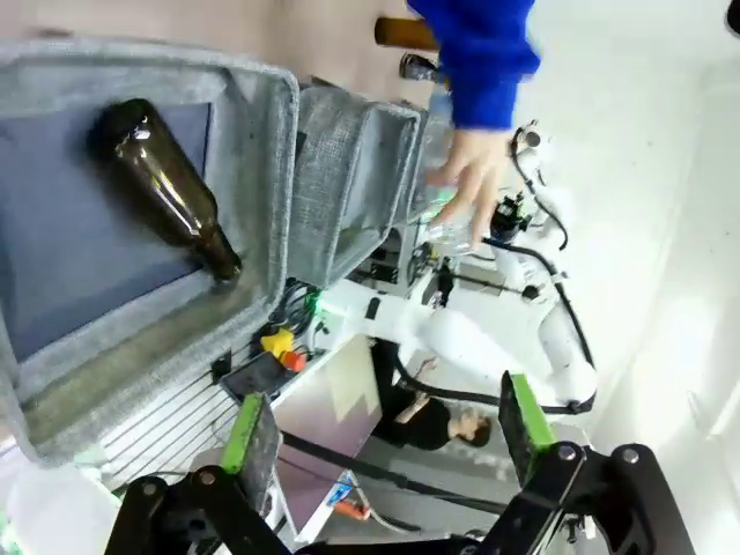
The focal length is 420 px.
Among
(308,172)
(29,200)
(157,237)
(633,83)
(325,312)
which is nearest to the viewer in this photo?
(29,200)

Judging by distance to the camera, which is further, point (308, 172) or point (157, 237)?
point (308, 172)

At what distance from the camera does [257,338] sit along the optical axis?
0.82 metres

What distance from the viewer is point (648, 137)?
2.68 metres

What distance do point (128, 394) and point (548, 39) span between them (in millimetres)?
3601

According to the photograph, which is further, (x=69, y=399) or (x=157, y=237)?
(x=157, y=237)

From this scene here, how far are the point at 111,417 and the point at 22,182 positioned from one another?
156 millimetres

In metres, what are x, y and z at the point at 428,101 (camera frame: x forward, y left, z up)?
(1.018, -0.151, 0.476)

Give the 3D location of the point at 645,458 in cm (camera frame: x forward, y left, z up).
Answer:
(8.5, -7.1, -4.5)

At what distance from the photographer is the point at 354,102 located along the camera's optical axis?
397mm

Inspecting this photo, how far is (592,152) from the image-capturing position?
292.3cm

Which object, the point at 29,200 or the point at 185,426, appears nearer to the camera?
the point at 29,200

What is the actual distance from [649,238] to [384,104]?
335.2 cm

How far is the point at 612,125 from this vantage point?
9.151 feet

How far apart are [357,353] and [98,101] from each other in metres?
1.09

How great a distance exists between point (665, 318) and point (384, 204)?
307.5cm

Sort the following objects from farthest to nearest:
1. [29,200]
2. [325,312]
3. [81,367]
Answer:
[325,312]
[81,367]
[29,200]

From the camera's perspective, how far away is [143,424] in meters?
0.54

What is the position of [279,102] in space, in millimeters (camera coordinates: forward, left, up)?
(330, 78, 155)

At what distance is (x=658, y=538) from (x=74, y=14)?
0.35 m

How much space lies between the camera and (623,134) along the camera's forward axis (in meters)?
2.77

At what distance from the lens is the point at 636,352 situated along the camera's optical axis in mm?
3106

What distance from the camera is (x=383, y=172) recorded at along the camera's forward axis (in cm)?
68.6
